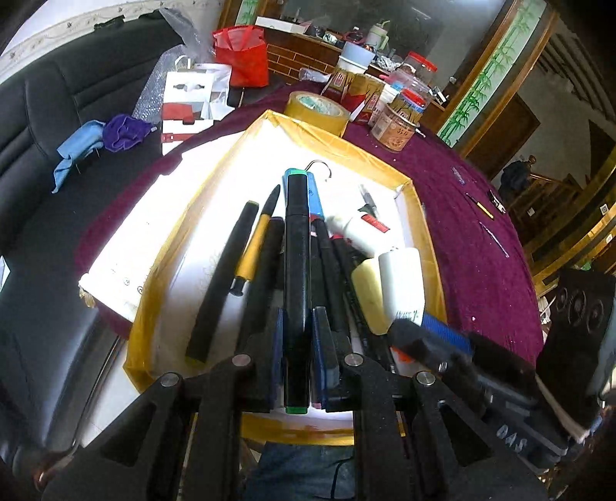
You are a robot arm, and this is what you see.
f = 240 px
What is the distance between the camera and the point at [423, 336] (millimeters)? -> 111
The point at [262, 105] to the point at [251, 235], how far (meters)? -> 0.290
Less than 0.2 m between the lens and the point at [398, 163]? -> no
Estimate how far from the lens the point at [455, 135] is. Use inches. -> 46.3
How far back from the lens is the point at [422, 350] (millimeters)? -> 106
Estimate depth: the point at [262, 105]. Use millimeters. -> 351
